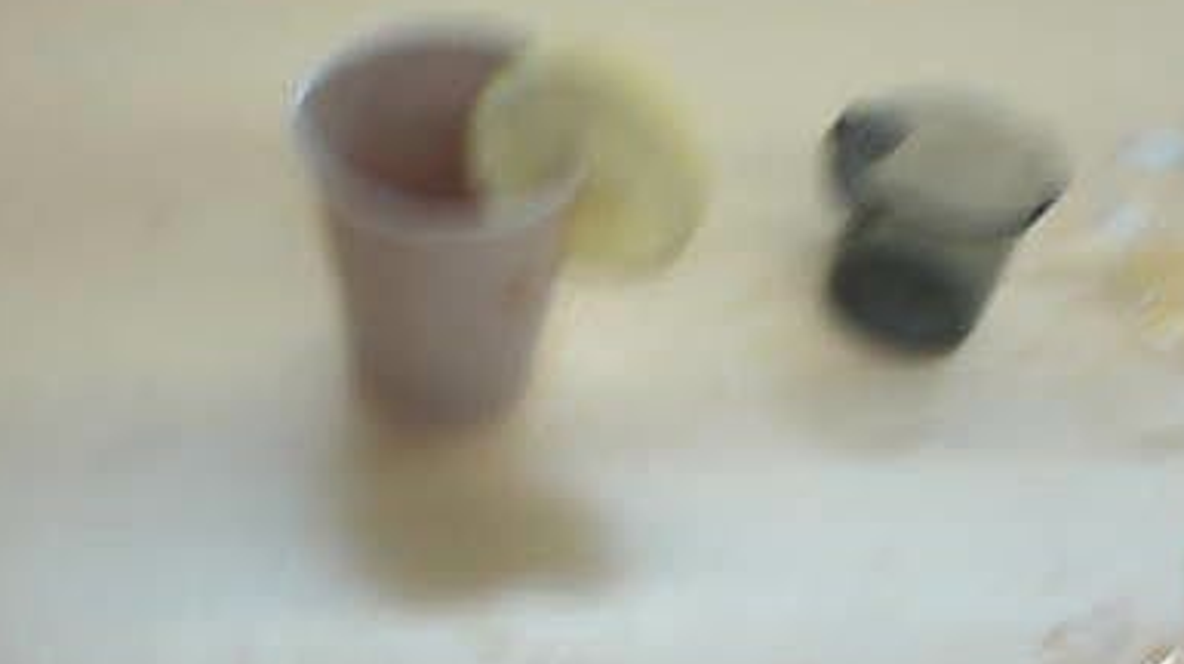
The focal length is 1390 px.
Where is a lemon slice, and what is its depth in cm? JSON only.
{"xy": [570, 109], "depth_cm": 32.0}
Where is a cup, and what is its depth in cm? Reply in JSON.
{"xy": [441, 268], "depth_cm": 32.9}
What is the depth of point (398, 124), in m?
0.37
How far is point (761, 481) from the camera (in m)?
0.39
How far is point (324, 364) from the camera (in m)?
0.40
